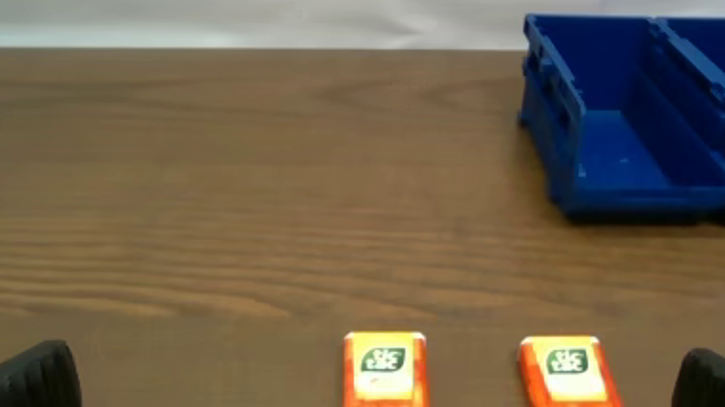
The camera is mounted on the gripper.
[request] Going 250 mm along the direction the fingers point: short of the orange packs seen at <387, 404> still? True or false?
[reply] false
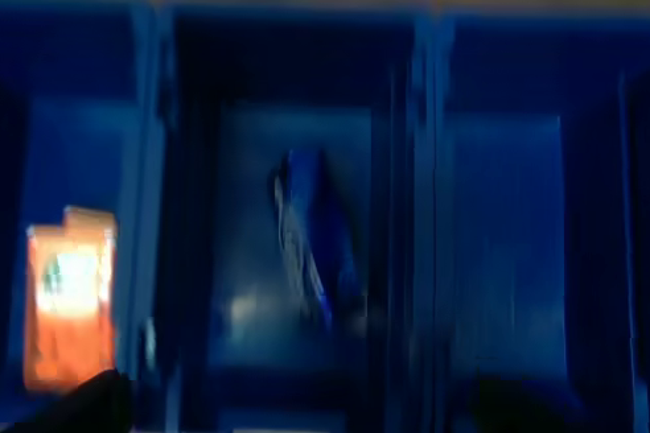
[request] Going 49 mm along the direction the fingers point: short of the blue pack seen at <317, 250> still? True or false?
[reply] true
